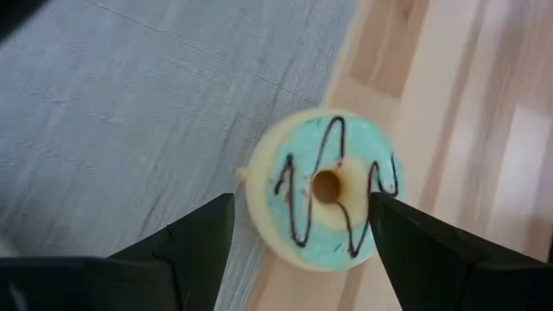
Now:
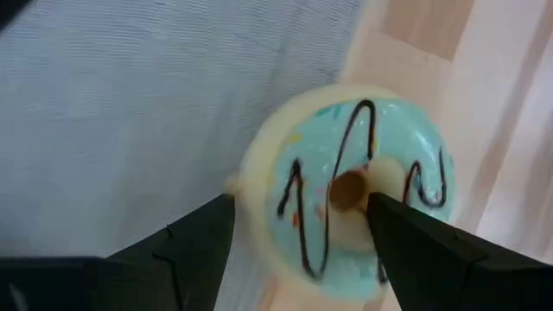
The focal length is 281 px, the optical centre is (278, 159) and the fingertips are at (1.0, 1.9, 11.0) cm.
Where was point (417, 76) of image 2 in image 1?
[375, 108]
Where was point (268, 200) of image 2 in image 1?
[268, 182]
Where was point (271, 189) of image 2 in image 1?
[271, 174]
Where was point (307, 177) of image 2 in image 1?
[297, 167]
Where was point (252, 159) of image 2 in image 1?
[258, 153]
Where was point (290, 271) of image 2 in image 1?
[282, 240]
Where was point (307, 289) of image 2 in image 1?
[293, 258]
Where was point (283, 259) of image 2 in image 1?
[277, 228]
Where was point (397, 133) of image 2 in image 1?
[361, 140]
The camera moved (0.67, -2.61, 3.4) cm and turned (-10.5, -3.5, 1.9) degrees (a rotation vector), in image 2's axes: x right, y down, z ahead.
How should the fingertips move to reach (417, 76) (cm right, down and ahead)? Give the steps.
Same point in image 1: (375, 108)
Lens distortion: small
Corrected for the turn = (375, 108) rotated by (10.5, 3.5, -1.9) degrees = (398, 47)
Parallax in y = 47 − 76 = -29 px
Pixels from centre = 47 − 159 = -112 px
Depth = (focal length × move down − pixels from centre × move ahead) / parallax = (281 × (-2.61) − (-112) × 3.4) / (-29) = (-733.41 − (-380.8)) / (-29) = -352.61 / (-29) = 12.2 cm
Right of the camera = (x − centre x) × depth / focal length = (417 − 278) × 12.2 / 281 = 6.0 cm
Down from the camera = (y − centre y) × depth / focal length = (76 − 159) × 12.2 / 281 = -3.6 cm
Offset = (right, down, depth) − fingertips = (6.0, -3.6, 12.2) − (1.0, 1.9, 11.0) = (5.0, -5.5, 1.2) cm
Between the fingers? no
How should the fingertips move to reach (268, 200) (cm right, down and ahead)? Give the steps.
Same point in image 1: (268, 182)
Lens distortion: small
Corrected for the turn = (268, 182) rotated by (10.5, 3.5, -1.9) degrees = (285, 130)
Parallax in y = 130 − 200 = -70 px
Pixels from centre = 130 − 159 = -29 px
Depth = (focal length × move down − pixels from centre × move ahead) / parallax = (281 × (-2.61) − (-29) × 3.4) / (-70) = (-733.41 − (-98.6)) / (-70) = -634.81 / (-70) = 9.1 cm
Right of the camera = (x − centre x) × depth / focal length = (268 − 278) × 9.1 / 281 = -0.3 cm
Down from the camera = (y − centre y) × depth / focal length = (200 − 159) × 9.1 / 281 = 1.3 cm
Offset = (right, down, depth) − fingertips = (-0.3, 1.3, 9.1) − (1.0, 1.9, 11.0) = (-1.3, -0.6, -1.9) cm
Between the fingers? maybe
